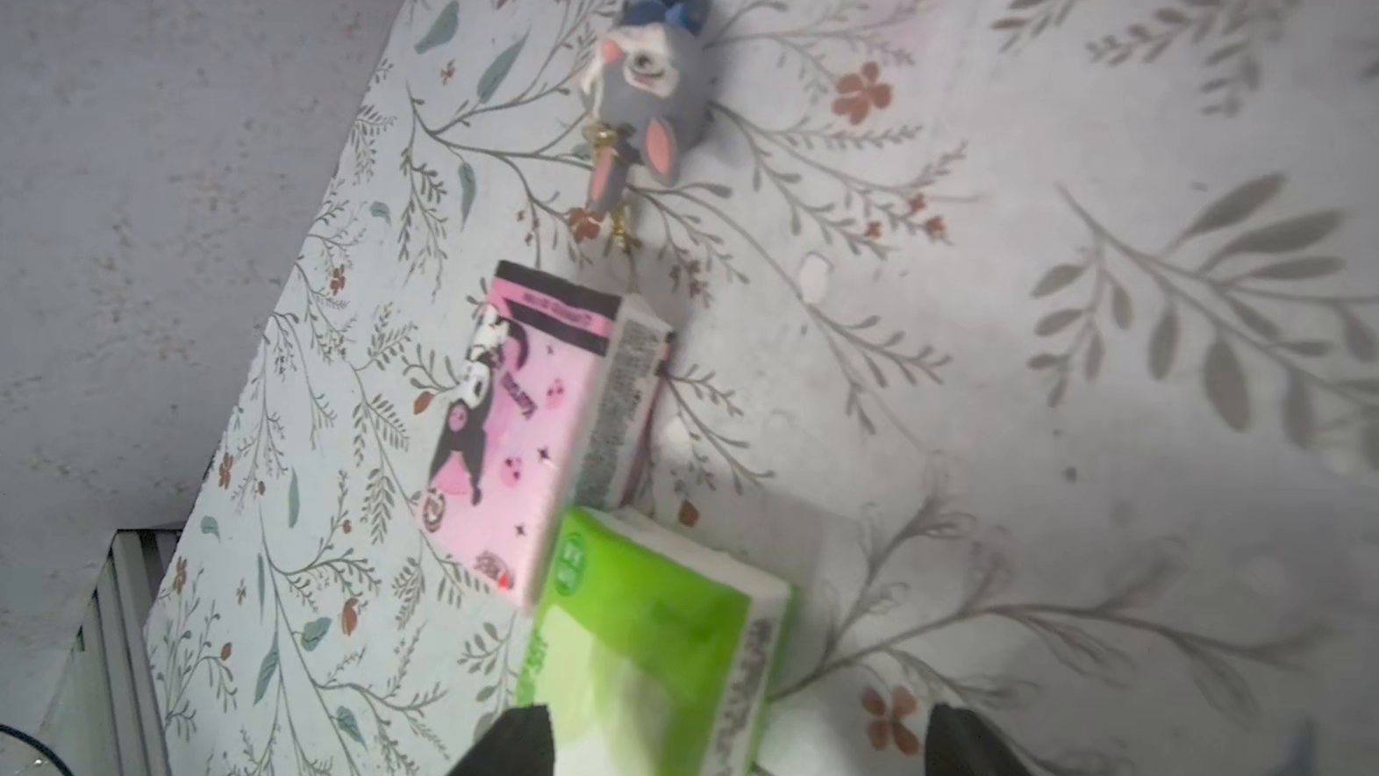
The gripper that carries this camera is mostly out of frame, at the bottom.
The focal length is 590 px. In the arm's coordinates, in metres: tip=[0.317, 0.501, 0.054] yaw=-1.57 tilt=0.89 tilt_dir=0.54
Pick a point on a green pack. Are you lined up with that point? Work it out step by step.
Green pack: at (651, 714)
Going straight down, the gripper lands at: (822, 711)
Error right in the picture ≈ -0.020 m
Error up in the picture ≈ 0.002 m
Picture right, in the arm's axes = (cos(yaw), sin(yaw)) = (cos(-1.57), sin(-1.57)) = (0.001, -1.000)
Picture up, in the arm's axes = (-sin(yaw), cos(yaw)) = (1.000, 0.001)
Move = error right · picture right + error up · picture up = -0.020 · (0.001, -1.000) + 0.002 · (1.000, 0.001) = (0.002, 0.020) m
Goal = tip + move = (0.317, 0.501) + (0.002, 0.020) = (0.319, 0.521) m
Length of the move = √(0.002² + 0.020²) = 0.02010 m
Lined up (within 0.02 m)? 0.02010 ≥ 0.02, so no
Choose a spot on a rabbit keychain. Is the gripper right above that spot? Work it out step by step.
Rabbit keychain: at (651, 76)
Going straight down, the gripper lands at: (822, 711)
Error right in the picture ≈ -0.025 m
Error up in the picture ≈ 0.134 m
Picture right, in the arm's axes = (cos(yaw), sin(yaw)) = (cos(-1.57), sin(-1.57)) = (0.001, -1.000)
Picture up, in the arm's axes = (-sin(yaw), cos(yaw)) = (1.000, 0.001)
Move = error right · picture right + error up · picture up = -0.025 · (0.001, -1.000) + 0.134 · (1.000, 0.001) = (0.134, 0.025) m
Goal = tip + move = (0.317, 0.501) + (0.134, 0.025) = (0.451, 0.526) m
Length of the move = √(0.134² + 0.025²) = 0.136 m
Lined up (within 0.02 m)? 0.136 ≥ 0.02, so no
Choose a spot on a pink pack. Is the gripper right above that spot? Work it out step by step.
Pink pack: at (520, 432)
Going straight down, the gripper lands at: (822, 711)
Error right in the picture ≈ -0.063 m
Error up in the picture ≈ 0.056 m
Picture right, in the arm's axes = (cos(yaw), sin(yaw)) = (cos(-1.57), sin(-1.57)) = (0.001, -1.000)
Picture up, in the arm's axes = (-sin(yaw), cos(yaw)) = (1.000, 0.001)
Move = error right · picture right + error up · picture up = -0.063 · (0.001, -1.000) + 0.056 · (1.000, 0.001) = (0.056, 0.063) m
Goal = tip + move = (0.317, 0.501) + (0.056, 0.063) = (0.373, 0.564) m
Length of the move = √(0.056² + 0.063²) = 0.084 m
Lined up (within 0.02 m)? 0.084 ≥ 0.02, so no
